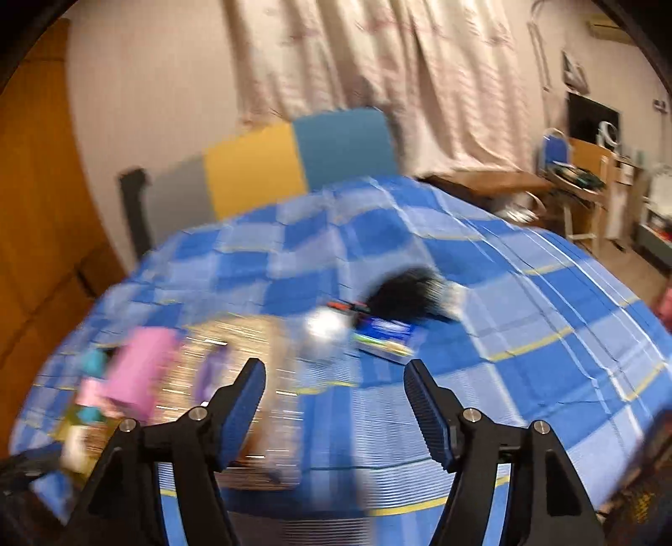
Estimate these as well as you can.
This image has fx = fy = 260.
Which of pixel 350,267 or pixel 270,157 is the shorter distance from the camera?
Pixel 350,267.

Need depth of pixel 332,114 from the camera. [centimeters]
87.2 cm.

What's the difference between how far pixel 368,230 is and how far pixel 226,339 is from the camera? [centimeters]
35.1 cm.

